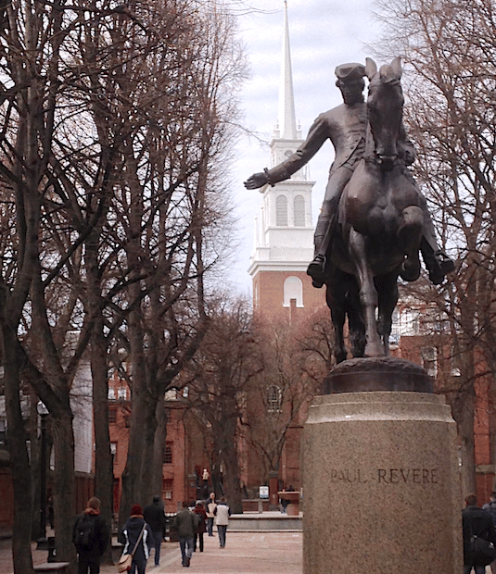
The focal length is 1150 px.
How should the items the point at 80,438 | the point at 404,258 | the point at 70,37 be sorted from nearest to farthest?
the point at 404,258, the point at 70,37, the point at 80,438

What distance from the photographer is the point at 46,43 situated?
22070 mm

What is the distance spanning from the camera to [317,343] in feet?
224

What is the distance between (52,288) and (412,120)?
15501mm

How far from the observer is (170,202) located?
3296 centimetres

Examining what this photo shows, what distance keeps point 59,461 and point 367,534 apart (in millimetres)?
16663

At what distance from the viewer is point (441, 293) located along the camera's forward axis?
27288 mm

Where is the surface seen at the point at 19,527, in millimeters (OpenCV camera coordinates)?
(-4198, 4408, 20896)

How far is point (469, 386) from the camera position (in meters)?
32.1

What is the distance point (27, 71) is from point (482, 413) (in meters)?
54.6

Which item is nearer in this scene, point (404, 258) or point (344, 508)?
point (344, 508)

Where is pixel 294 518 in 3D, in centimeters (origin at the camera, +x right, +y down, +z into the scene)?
(222, 1113, 5452)

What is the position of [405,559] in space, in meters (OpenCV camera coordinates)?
(1.24, 2.14, 8.90)

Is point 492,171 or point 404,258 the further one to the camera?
point 492,171

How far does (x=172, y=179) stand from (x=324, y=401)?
22.6 metres

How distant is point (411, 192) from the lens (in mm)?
10414

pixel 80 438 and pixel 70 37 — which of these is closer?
pixel 70 37

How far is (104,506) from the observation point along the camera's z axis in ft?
92.6

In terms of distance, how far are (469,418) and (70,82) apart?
72.9ft

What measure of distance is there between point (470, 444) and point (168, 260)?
455 inches

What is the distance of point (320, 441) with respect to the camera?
9320 millimetres

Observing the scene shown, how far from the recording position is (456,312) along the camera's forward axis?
35.1m

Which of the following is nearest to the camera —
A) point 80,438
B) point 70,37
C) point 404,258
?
point 404,258
